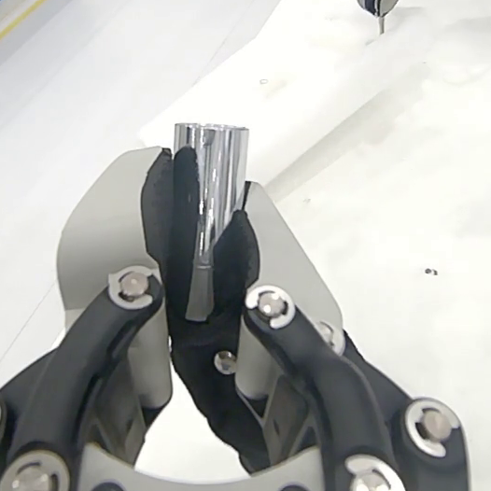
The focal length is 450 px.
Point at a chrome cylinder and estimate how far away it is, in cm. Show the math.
Pixel: (218, 147)
Opposite edges: (202, 320), (211, 124)
Apparent size = sqrt((211 - 202)**2 + (320 - 124)**2) = 196 px
Actual size ~ 5.2 cm
Depth = focal length * actual size / apparent size = 450 * 5.2 / 196 = 11.9 cm
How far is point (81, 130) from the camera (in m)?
1.861
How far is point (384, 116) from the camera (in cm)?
50.6
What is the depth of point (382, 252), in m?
0.394
